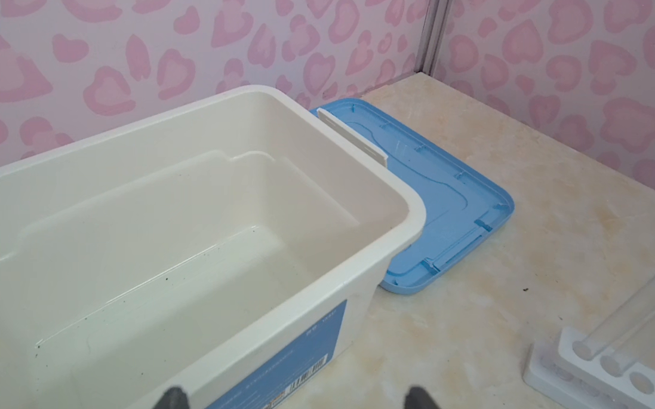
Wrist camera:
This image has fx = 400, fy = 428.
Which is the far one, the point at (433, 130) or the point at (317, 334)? The point at (433, 130).
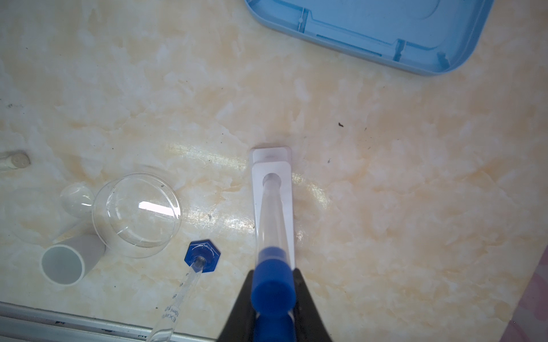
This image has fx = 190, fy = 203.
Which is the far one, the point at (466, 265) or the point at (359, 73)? The point at (466, 265).
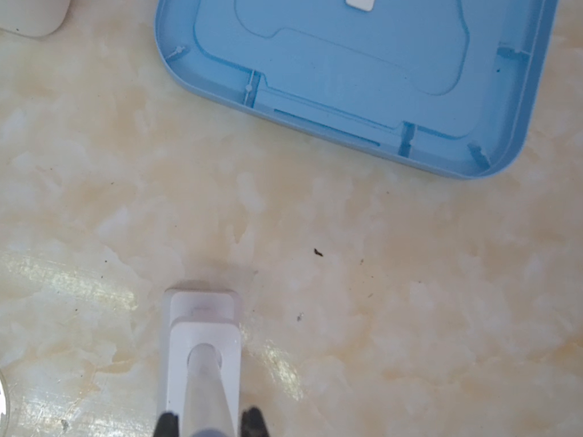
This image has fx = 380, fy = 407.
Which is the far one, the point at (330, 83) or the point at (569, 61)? The point at (569, 61).
